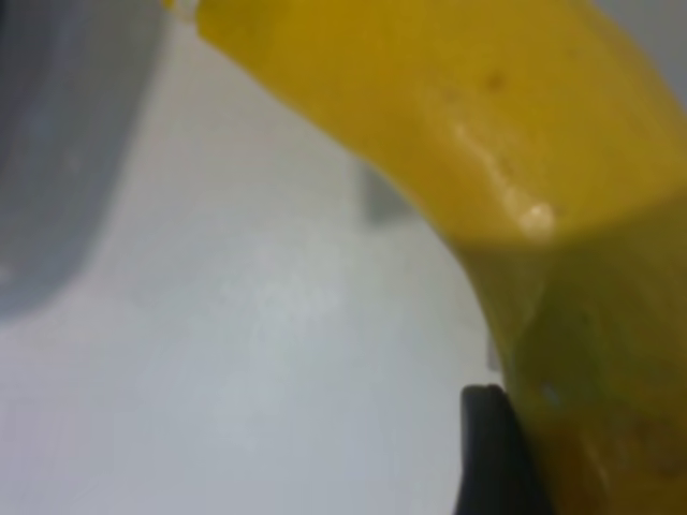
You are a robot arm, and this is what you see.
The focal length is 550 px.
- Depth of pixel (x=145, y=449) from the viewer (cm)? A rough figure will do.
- 14 cm
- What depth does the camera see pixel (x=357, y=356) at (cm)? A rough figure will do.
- 13 cm
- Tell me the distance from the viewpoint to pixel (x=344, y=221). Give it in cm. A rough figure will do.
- 12 cm
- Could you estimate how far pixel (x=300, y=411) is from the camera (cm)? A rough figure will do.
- 13 cm
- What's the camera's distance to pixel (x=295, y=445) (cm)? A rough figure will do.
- 13 cm
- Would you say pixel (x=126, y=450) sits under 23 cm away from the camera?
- yep
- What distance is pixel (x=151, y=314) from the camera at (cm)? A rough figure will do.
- 13 cm
